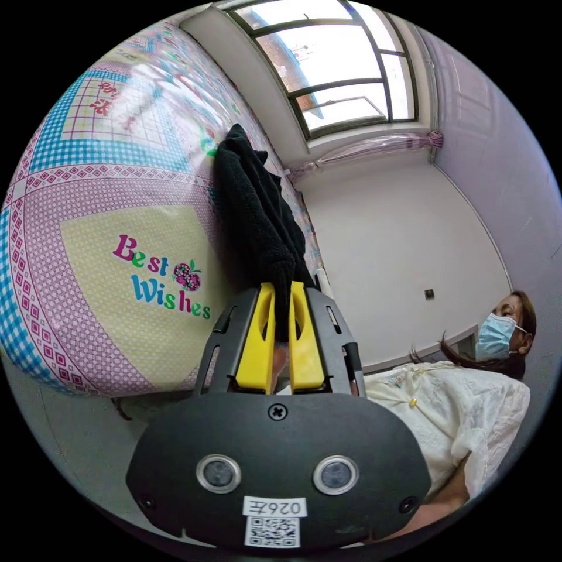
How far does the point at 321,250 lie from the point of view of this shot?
From the viewpoint of this photo, the point at 321,250 is 1.81 m away.
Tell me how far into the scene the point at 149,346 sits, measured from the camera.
In camera coordinates, the point at 149,346 has a depth of 0.12 m.
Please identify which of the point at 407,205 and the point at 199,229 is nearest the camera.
The nearer to the camera, of the point at 407,205 and the point at 199,229, is the point at 199,229.
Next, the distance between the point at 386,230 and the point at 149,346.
Measured point to point, the point at 386,230 and the point at 149,346 are 2.07 m apart.
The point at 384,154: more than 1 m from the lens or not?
Yes
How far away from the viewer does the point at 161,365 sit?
Looking through the camera, the point at 161,365 is about 0.12 m away.
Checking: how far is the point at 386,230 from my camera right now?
The camera is separated from the point at 386,230 by 1.60 m.
